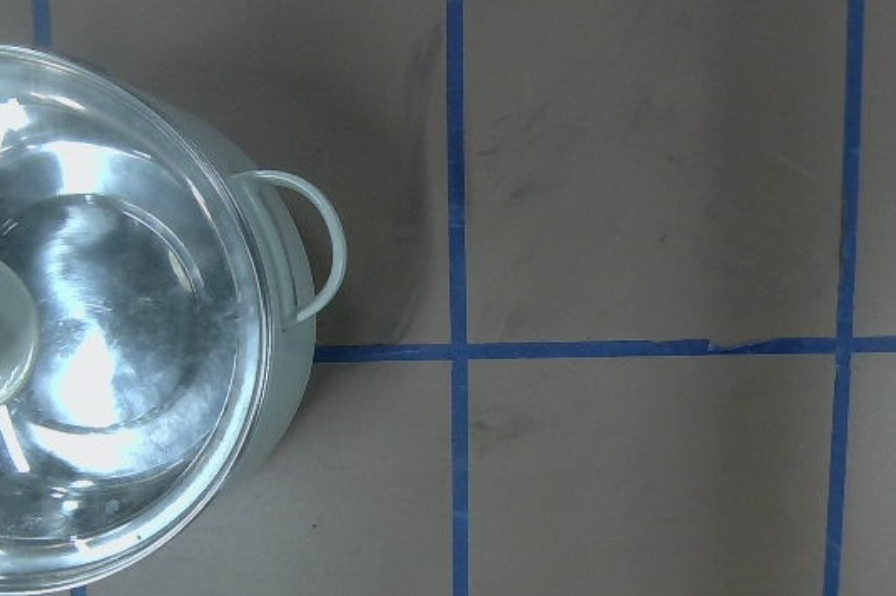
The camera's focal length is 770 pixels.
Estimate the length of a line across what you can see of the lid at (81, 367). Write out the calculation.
Actual size ≈ 22.7 cm
Edges: (81, 67), (81, 581)
Apparent size = 581 - 67 = 514 px
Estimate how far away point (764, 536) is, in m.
0.49
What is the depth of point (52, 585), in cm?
35.3
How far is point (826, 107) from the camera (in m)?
0.46
